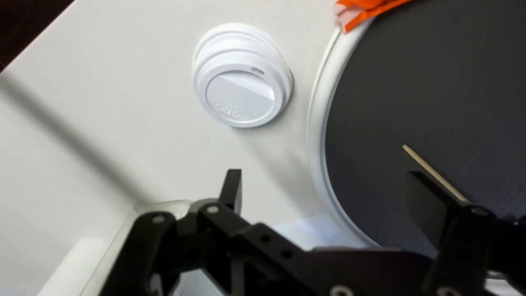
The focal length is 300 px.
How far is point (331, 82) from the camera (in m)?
0.240
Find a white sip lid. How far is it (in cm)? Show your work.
Pixel: (241, 75)
Opposite edges: (217, 26), (262, 124)
Size in the image = √((262 − 217)² + (124 − 26)²) = 108 px
True size ≈ 9.4 cm
Depth = focal length × true size ÷ size in the image = 300 × 9.4 ÷ 108 = 26.1 cm
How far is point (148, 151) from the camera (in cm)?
36.3
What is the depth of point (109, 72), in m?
0.300
